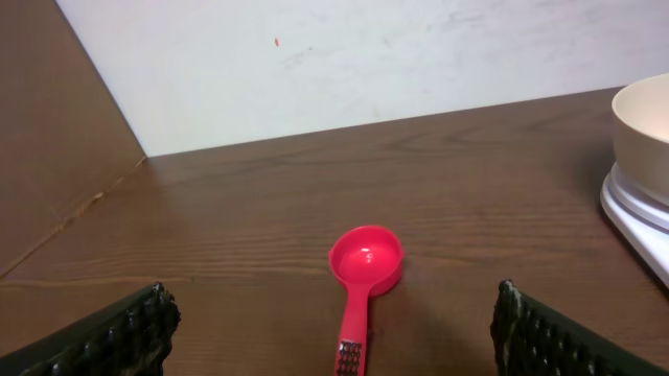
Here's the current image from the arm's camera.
Locate a brown board and estimate the distance from the camera (cm). Answer "absent" if you can't see it. x=52, y=156, 53.3 cm
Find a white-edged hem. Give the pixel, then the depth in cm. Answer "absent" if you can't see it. absent
